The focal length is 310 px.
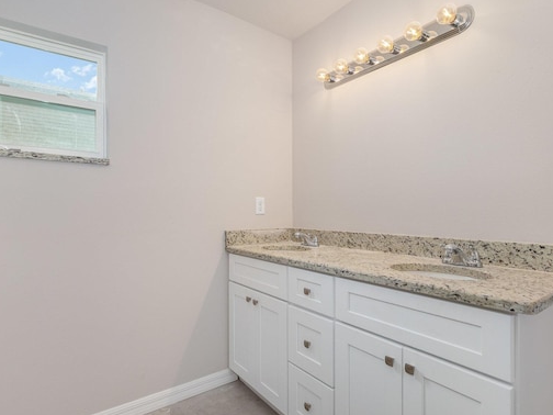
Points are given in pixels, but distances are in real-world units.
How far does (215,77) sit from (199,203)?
2.54 feet

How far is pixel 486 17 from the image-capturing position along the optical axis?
1.30 meters

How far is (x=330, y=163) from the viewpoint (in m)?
1.99

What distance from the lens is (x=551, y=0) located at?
1.14 meters

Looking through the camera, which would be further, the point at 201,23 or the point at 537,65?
the point at 201,23

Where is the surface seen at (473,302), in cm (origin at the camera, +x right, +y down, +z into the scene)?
(51, 25, 82)

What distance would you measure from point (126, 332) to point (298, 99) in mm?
1796

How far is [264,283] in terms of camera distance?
1604 mm

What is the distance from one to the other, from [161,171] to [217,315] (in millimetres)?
916

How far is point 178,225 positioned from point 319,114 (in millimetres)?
1135

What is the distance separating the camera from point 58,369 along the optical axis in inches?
55.5

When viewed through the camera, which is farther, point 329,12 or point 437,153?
point 329,12

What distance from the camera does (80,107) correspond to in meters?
1.54

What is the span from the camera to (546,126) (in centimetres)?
115

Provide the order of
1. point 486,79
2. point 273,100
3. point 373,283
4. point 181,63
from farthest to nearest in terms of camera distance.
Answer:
point 273,100 → point 181,63 → point 486,79 → point 373,283

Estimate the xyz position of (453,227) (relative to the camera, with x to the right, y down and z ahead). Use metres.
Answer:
(0.79, 0.09, 1.41)

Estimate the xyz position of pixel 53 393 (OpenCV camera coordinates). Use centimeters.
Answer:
(-102, 85, 139)

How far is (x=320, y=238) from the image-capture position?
204cm

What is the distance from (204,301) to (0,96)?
4.58ft

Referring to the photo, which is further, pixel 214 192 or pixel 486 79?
pixel 214 192

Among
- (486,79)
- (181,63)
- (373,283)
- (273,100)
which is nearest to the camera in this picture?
(373,283)

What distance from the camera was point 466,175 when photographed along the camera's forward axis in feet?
4.49

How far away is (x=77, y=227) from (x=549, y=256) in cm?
193
